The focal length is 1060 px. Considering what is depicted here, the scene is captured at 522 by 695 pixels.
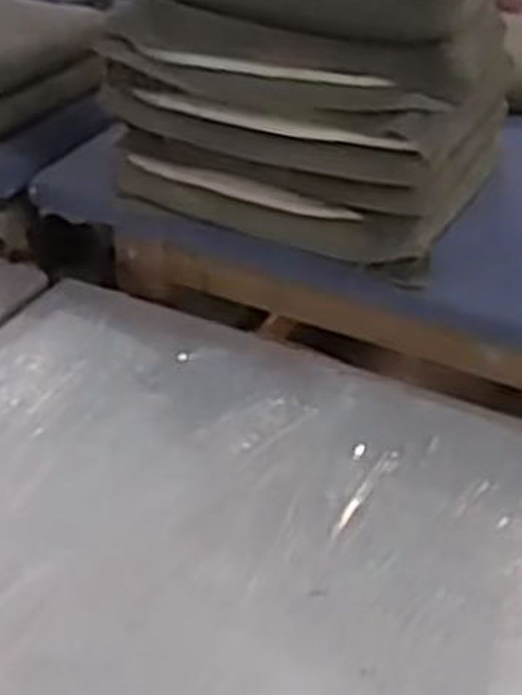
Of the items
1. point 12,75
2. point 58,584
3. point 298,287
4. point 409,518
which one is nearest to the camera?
point 58,584

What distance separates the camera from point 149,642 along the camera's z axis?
3.531ft

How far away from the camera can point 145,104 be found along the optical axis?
140.7 cm

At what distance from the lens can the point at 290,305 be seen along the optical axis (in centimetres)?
151.9

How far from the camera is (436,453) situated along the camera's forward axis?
4.328 feet

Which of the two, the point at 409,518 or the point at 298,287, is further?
the point at 298,287

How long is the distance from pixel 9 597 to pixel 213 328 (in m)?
0.588

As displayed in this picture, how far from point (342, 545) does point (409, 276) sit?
1.298ft

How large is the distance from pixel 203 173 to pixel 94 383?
315 millimetres

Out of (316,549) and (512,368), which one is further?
(512,368)

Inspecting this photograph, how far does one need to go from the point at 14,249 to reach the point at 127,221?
21.5cm

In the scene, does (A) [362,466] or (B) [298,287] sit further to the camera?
(B) [298,287]

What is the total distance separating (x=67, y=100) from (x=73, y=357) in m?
0.439

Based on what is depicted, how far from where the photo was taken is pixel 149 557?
116.9cm

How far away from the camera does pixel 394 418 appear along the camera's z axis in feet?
4.503

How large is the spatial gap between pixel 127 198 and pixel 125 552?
58.0cm

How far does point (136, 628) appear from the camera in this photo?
1087 millimetres

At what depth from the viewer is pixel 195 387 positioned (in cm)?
141.2

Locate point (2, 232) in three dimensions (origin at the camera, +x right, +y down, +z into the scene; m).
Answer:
(-0.397, -0.174, 1.658)

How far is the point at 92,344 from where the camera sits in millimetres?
1478

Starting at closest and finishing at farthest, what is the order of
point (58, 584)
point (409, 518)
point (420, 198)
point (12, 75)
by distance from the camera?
point (58, 584)
point (409, 518)
point (420, 198)
point (12, 75)

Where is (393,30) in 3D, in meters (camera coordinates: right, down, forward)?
(0.154, -0.367, 1.265)

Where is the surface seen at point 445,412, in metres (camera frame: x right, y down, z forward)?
(0.239, 0.085, 1.374)
